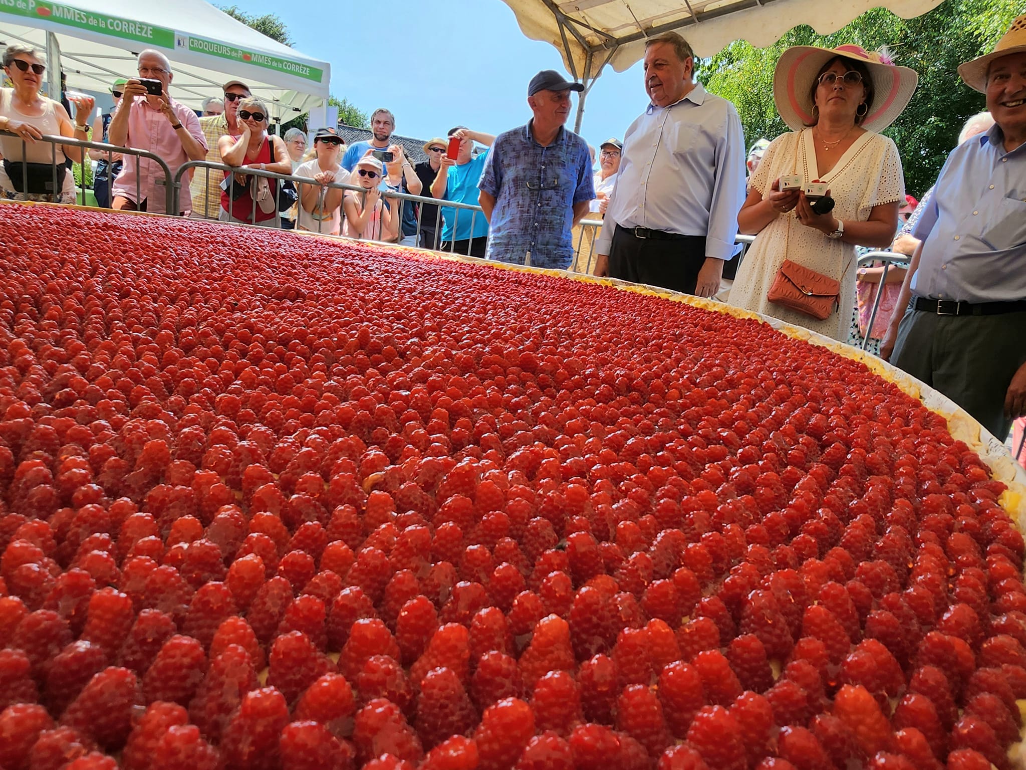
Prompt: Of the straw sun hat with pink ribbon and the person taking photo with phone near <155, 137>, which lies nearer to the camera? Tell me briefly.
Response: The straw sun hat with pink ribbon is nearer the lens.

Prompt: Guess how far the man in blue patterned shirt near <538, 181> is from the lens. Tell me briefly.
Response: About 329 cm.

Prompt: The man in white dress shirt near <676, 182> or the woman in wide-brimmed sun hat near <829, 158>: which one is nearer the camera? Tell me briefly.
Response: The woman in wide-brimmed sun hat is in front.

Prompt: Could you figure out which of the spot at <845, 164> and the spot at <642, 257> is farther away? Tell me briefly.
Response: It's the spot at <642, 257>.

